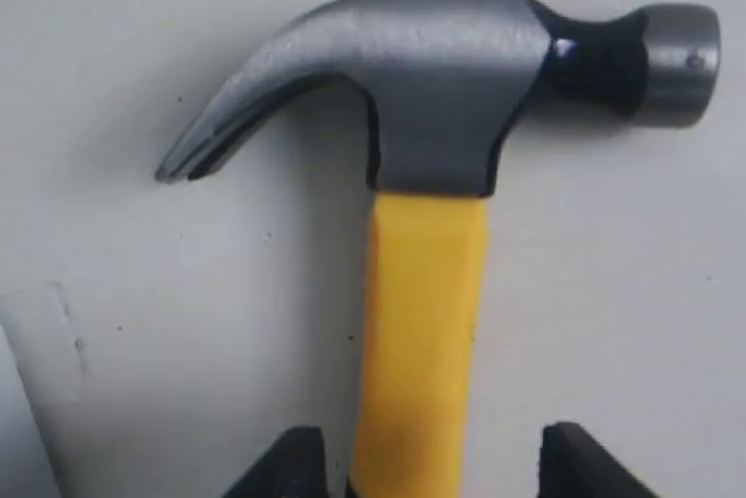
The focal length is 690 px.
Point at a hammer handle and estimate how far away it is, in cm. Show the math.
Pixel: (426, 240)
Edges: (359, 419), (462, 429)
Span in pixels = √((462 - 359)² + (429 - 419)²) = 103 px
True span ≈ 2.3 cm
Depth = focal length × true span / span in pixels = 690 × 2.3 / 103 = 15.4 cm
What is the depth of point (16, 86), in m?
0.158
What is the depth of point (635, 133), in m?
0.152
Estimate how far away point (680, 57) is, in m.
0.128
